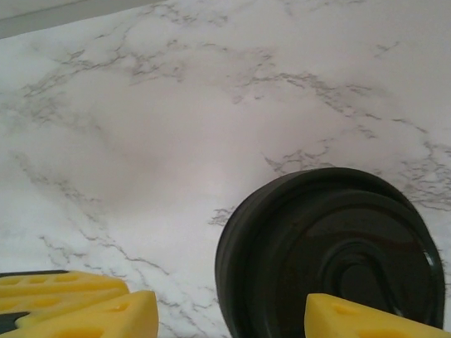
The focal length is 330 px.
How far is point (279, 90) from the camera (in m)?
0.21
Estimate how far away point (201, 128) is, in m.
0.23
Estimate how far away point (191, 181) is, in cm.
23.0
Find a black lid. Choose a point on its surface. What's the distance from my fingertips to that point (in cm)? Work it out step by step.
Where the fingertips would meet: pixel (231, 308), depth ≈ 9.3 cm
Black lid: pixel (333, 231), depth ≈ 10.8 cm
Ahead = object depth - fingertip depth = 10.8 - 9.3 = 1.5 cm
Right of the fingertips ≈ 3.4 cm
Down from the fingertips ≈ -2.0 cm
Total distance = sqrt(ahead^2 + right^2 + down^2) = sqrt(1.5^2 + 3.4^2 + (-2.0)^2) = 4.2 cm
